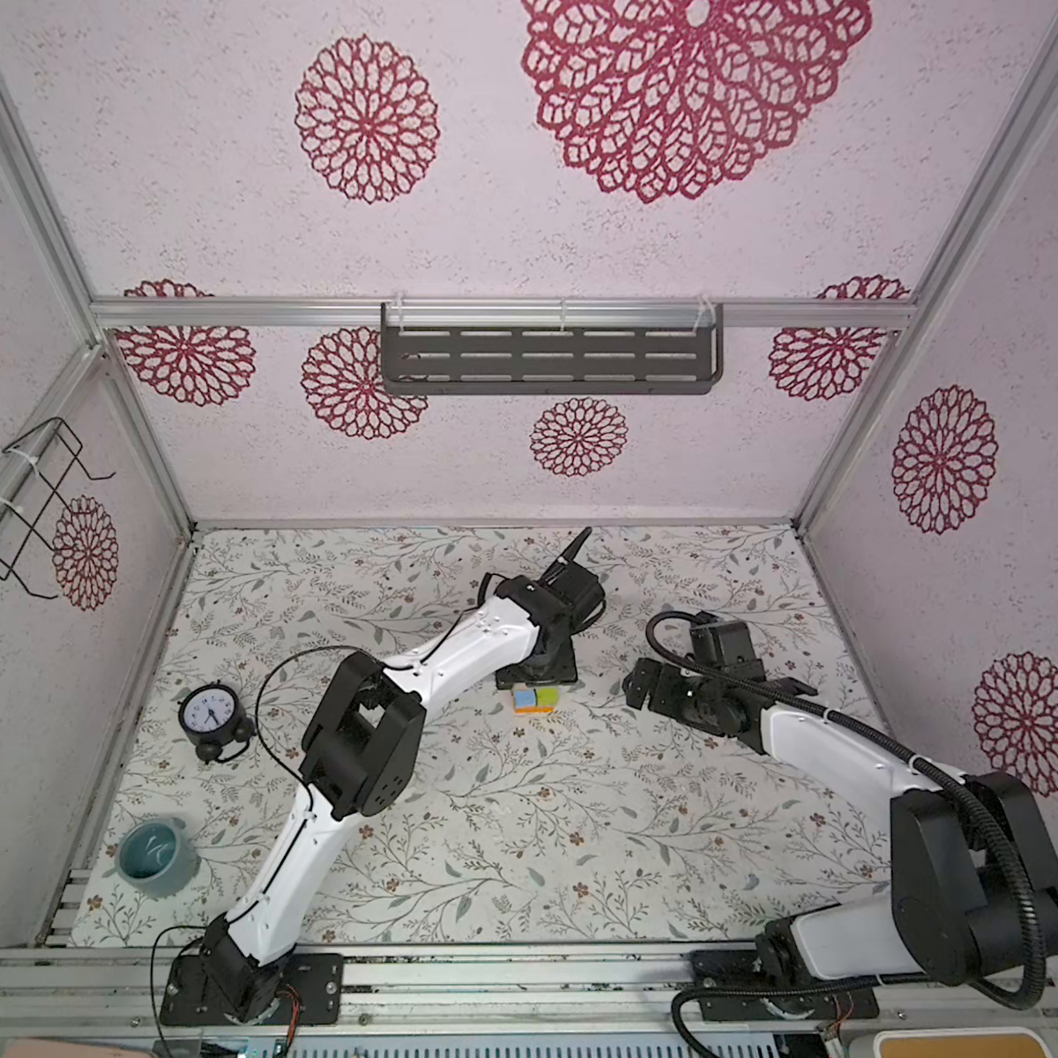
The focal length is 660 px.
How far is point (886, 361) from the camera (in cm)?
101.0
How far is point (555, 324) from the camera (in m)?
0.957
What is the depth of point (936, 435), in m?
0.948
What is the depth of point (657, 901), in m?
0.819
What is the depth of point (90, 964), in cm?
78.5
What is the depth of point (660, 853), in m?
0.860
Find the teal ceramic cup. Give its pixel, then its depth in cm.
(152, 853), 84.1 cm
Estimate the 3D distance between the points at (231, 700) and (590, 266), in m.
0.804
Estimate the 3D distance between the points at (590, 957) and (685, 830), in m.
0.206
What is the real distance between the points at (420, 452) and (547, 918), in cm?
76.0
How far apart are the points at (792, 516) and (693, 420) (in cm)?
32.0
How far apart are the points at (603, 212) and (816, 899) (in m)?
0.922
